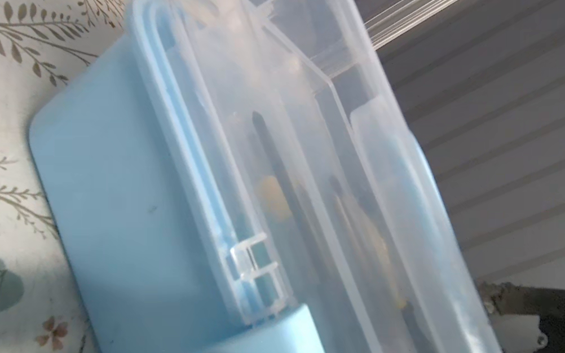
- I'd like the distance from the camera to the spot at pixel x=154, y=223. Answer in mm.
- Its depth is about 121 millimeters.
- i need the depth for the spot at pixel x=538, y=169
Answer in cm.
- 58.8 centimeters.
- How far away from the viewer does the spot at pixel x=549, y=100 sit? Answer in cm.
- 60.0 centimeters or so.
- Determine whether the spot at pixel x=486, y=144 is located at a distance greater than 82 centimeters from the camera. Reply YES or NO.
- NO.
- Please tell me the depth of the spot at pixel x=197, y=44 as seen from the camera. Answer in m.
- About 0.117 meters.
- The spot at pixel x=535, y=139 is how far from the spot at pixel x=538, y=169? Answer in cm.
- About 4.6 centimeters, straight-line.
